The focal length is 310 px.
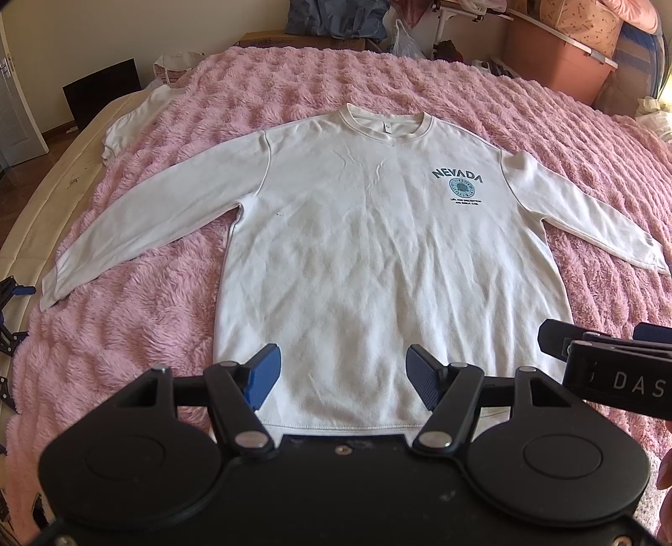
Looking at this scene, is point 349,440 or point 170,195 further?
point 170,195

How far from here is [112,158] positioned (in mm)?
591

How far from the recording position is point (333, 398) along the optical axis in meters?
0.32

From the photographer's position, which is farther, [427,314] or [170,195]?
[170,195]

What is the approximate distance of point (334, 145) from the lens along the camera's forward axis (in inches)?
21.19

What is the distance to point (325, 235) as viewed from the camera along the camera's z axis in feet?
1.40

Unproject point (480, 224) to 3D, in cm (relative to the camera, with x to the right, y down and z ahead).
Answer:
(21.2, -7.8, 46.2)

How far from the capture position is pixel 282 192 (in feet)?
1.54

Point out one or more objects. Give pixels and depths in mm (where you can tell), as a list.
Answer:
- dark panel (103,92)
- bed stand cardboard boxes (303,40): 1287 mm
- plastic bag (405,40): 1336 mm
- brown storage bin (558,63): 963 mm
- white long-sleeved sweatshirt (370,261): 405 mm
- pink fluffy blanket (125,318): 328 mm

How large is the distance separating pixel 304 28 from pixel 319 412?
168.5 centimetres

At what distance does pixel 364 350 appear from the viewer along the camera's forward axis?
34.4 centimetres

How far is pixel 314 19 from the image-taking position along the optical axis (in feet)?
3.86

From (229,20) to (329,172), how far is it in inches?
65.04

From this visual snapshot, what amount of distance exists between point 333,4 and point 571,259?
1.56 m

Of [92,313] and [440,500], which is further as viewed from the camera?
[92,313]

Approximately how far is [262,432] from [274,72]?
34.85 inches

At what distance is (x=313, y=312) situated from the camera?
14.51 inches

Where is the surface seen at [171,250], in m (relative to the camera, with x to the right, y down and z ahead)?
(-0.254, -0.033, 0.407)
